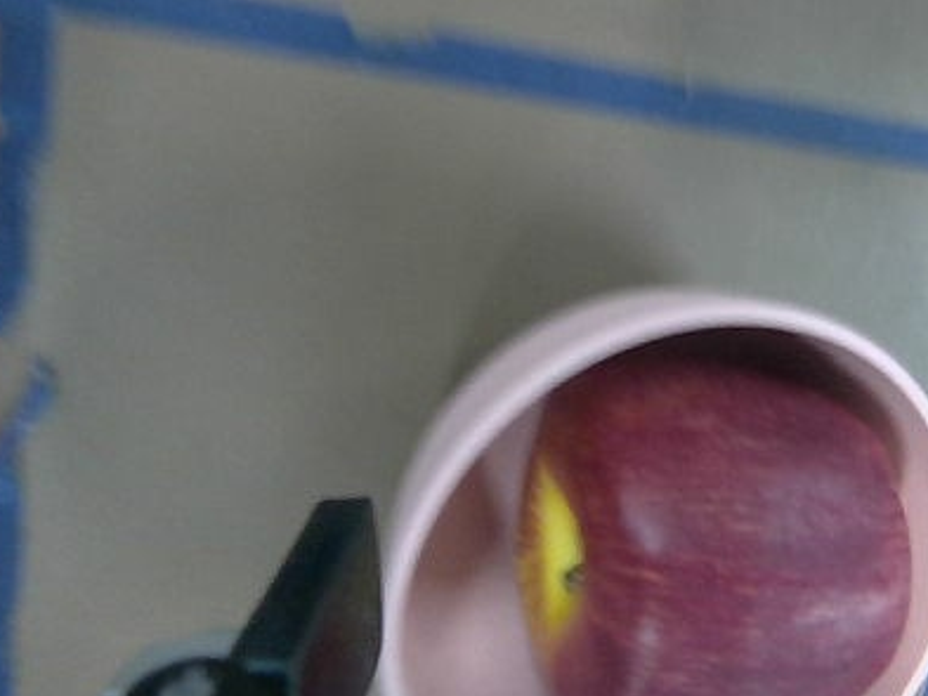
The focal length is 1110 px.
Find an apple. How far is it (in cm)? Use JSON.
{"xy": [714, 550], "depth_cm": 20.0}
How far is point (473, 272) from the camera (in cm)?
24.0
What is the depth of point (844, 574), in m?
0.207
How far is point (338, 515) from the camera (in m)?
0.137
